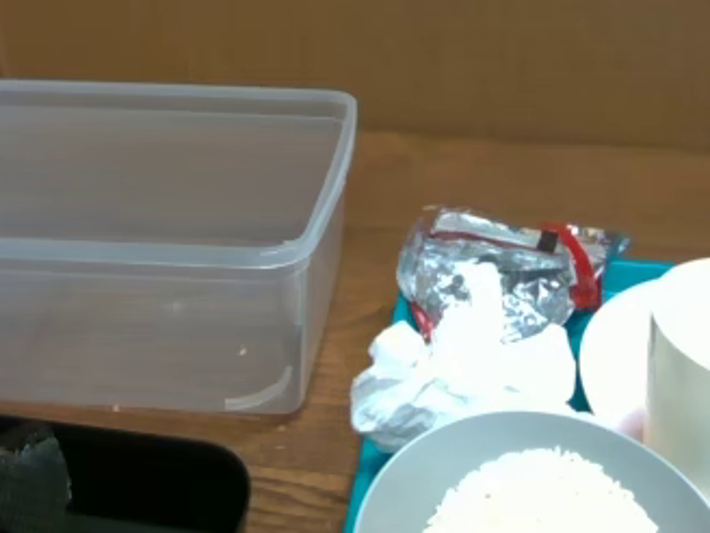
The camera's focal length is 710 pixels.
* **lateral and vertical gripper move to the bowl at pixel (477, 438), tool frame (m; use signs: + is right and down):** (0.030, 0.123)
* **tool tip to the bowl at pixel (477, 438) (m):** 0.183
